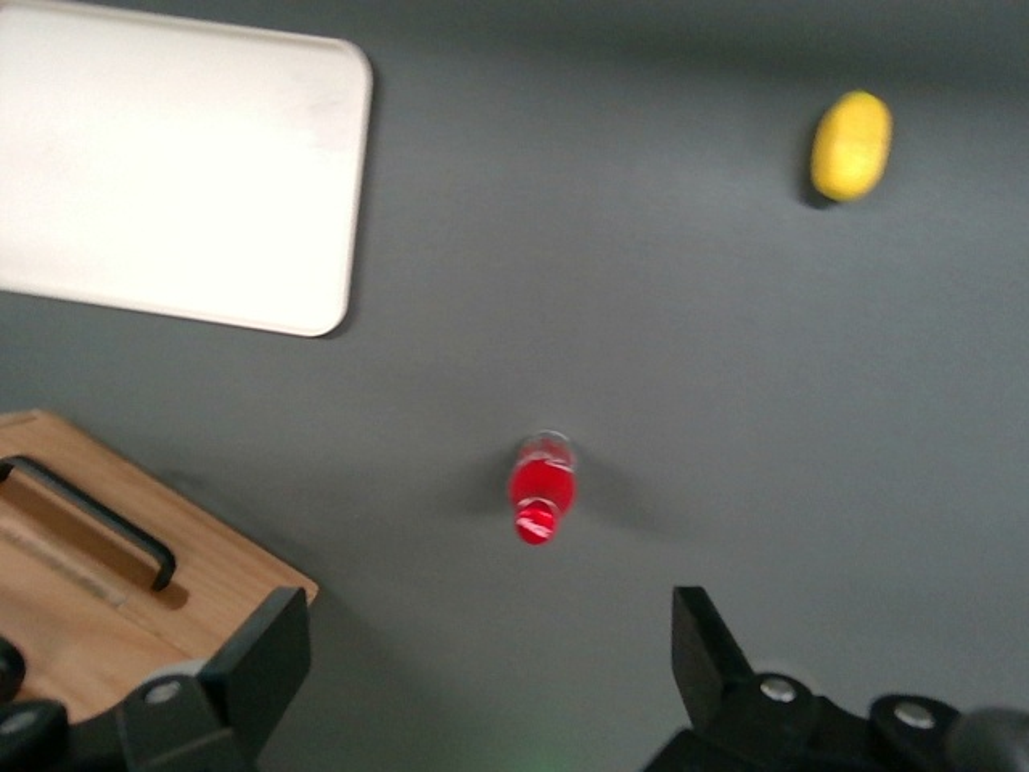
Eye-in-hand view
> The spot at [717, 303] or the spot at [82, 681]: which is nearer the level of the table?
spot at [717, 303]
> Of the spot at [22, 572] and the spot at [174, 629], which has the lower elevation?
spot at [174, 629]
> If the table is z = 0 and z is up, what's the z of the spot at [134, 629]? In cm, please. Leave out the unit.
17.9
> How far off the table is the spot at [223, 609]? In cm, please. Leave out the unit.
11.1
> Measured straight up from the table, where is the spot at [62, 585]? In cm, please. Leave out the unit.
17.8
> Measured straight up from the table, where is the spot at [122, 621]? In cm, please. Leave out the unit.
17.9
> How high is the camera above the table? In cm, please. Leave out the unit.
59.3
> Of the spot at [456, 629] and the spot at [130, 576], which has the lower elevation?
spot at [456, 629]
